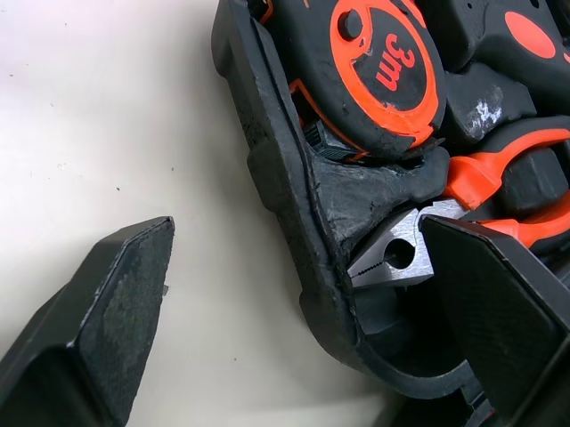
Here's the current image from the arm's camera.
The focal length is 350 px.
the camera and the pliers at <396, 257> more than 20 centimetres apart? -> no
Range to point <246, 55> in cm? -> 9.1 centimetres
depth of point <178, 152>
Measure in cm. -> 10.9 centimetres
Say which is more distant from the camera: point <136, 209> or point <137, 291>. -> point <136, 209>
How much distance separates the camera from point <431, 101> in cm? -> 11.6 centimetres
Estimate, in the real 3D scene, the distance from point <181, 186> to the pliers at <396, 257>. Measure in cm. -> 7.0 centimetres
